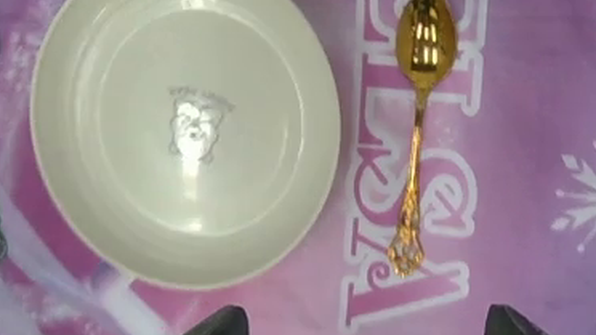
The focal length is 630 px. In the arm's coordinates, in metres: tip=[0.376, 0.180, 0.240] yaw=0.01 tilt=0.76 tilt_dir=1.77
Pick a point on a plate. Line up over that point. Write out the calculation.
Plate: at (183, 119)
Where the gripper would land: (439, 216)
Gap right in the picture ≈ -0.159 m
Gap up in the picture ≈ 0.057 m
Picture right, in the arm's axes = (cos(yaw), sin(yaw)) = (cos(0.01), sin(0.01)) = (1.000, 0.010)
Picture up, in the arm's axes = (-sin(yaw), cos(yaw)) = (-0.010, 1.000)
Move = gap right × picture right + gap up × picture up = -0.159 × (1.000, 0.010) + 0.057 × (-0.010, 1.000) = (-0.160, 0.055) m
Goal = tip + move = (0.376, 0.180) + (-0.160, 0.055) = (0.216, 0.235) m
Length of the move = √((-0.160)² + 0.055²) = 0.169 m
Already lined up (within 0.02 m)? 0.169 ≥ 0.02, so no
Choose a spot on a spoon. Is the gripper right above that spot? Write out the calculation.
Spoon: at (425, 36)
Where the gripper would land: (439, 216)
Gap right in the picture ≈ -0.008 m
Gap up in the picture ≈ 0.101 m
Picture right, in the arm's axes = (cos(yaw), sin(yaw)) = (cos(0.01), sin(0.01)) = (1.000, 0.010)
Picture up, in the arm's axes = (-sin(yaw), cos(yaw)) = (-0.010, 1.000)
Move = gap right × picture right + gap up × picture up = -0.008 × (1.000, 0.010) + 0.101 × (-0.010, 1.000) = (-0.009, 0.101) m
Goal = tip + move = (0.376, 0.180) + (-0.009, 0.101) = (0.367, 0.281) m
Length of the move = √((-0.009)² + 0.101²) = 0.101 m
Lined up (within 0.02 m)? 0.101 ≥ 0.02, so no
